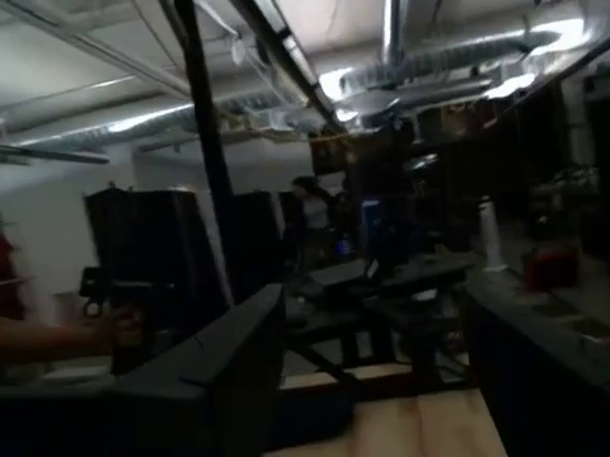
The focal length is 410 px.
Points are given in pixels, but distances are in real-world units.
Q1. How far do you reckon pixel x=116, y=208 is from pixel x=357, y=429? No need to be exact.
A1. About 3.2 m.

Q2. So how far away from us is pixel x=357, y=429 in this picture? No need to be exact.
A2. About 0.8 m.

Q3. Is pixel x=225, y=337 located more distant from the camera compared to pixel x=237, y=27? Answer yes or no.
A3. No.

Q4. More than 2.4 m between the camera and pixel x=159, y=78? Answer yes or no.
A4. Yes.

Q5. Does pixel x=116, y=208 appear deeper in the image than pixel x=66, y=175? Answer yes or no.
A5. No.

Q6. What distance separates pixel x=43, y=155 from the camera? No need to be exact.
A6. About 5.0 m.

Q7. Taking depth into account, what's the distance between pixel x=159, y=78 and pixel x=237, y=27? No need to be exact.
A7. About 0.9 m.

